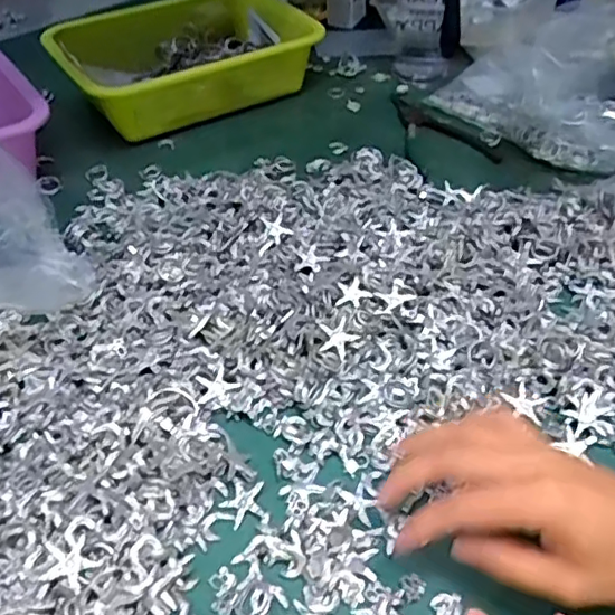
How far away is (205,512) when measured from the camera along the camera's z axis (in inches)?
14.78

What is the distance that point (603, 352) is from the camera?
0.446 m

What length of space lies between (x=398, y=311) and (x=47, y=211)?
0.274m

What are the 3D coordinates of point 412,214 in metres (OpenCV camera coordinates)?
(0.093, -0.083, 0.582)

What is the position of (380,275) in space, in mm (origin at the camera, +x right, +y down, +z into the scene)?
(54, -24, 486)

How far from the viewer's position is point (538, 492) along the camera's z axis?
0.285 m

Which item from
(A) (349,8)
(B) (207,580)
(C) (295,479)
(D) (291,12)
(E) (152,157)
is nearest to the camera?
(B) (207,580)

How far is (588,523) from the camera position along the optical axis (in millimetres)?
277

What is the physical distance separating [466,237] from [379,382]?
0.148 meters

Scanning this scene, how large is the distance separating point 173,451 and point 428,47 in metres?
0.610

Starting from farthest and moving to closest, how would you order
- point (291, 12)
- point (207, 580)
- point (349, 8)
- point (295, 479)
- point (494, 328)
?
point (349, 8), point (291, 12), point (494, 328), point (295, 479), point (207, 580)

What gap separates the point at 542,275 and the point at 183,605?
0.350m

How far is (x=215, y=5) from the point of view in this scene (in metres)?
0.799

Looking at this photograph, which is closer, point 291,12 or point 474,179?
point 474,179

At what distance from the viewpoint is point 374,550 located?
0.357m

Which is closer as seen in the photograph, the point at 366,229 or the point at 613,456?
the point at 613,456

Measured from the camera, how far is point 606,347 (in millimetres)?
451

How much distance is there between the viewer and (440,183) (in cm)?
60.4

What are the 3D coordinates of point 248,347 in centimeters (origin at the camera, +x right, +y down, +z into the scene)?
(-4.0, 2.7, 45.0)

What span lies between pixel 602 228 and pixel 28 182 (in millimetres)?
443

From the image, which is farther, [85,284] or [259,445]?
[85,284]

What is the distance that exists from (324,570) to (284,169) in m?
0.403

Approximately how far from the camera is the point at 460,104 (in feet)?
2.336
